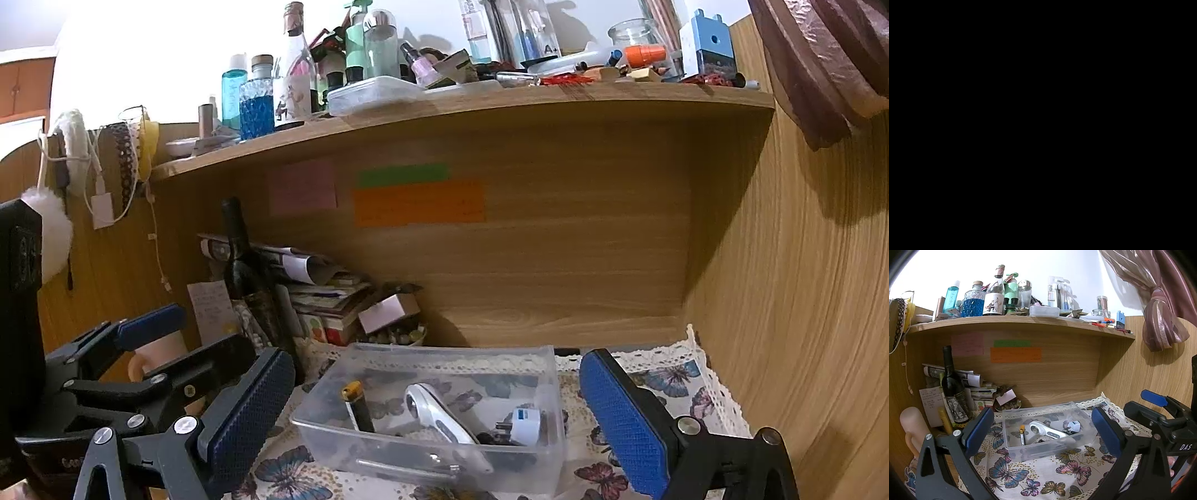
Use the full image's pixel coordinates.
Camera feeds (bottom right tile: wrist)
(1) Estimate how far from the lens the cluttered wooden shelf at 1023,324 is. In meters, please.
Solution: Close to 0.254 m.
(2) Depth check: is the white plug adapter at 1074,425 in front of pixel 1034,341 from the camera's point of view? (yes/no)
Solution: yes
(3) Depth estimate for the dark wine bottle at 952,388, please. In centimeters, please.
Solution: Looks like 24.6 cm.
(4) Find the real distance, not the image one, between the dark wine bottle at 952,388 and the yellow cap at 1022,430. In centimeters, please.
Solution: 21.4 cm
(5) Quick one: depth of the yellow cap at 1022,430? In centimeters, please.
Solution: Approximately 26.8 cm.
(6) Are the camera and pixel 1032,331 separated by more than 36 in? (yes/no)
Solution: no
